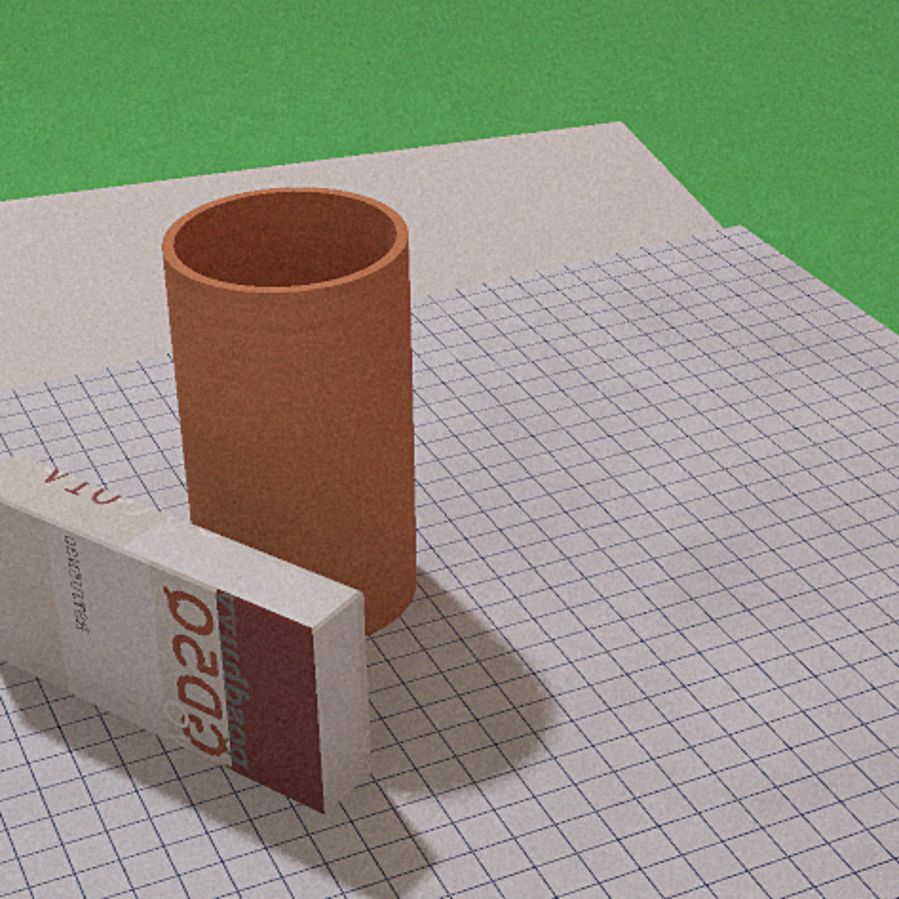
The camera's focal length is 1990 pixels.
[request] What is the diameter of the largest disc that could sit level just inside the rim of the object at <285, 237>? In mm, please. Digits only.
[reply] 57
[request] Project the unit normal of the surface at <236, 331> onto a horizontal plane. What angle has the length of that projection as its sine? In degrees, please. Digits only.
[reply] 90
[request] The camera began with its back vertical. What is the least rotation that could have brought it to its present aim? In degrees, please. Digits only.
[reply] 31
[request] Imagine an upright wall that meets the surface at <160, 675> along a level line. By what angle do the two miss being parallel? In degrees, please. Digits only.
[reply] 0
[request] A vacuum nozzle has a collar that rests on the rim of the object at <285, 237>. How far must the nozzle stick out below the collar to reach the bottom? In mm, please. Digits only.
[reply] 101
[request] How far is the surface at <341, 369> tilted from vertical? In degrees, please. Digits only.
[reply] 0
